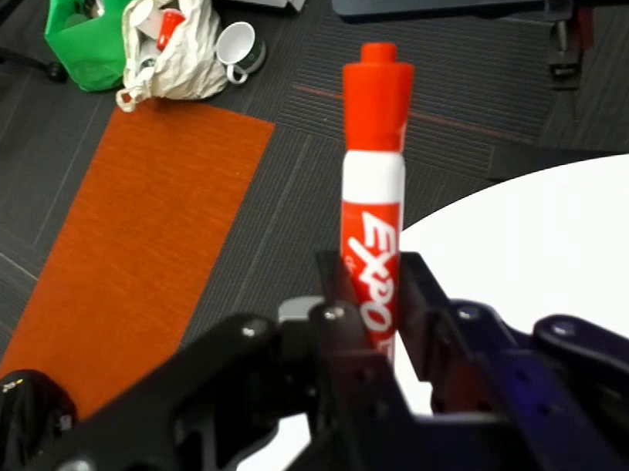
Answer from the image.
Operator: Find the real distance, not the image one, between the black backpack at column 21, row 416 and the green bag at column 86, row 45.
(A) 1.0 m
(B) 1.6 m
Robot: A
Operator: whats closer to the camera the marker or the black backpack
(A) the black backpack
(B) the marker
Robot: B
Operator: I want to know how far the mug at column 240, row 46 is from the marker at column 377, row 79.
(A) 2.7 m
(B) 1.3 m
Robot: B
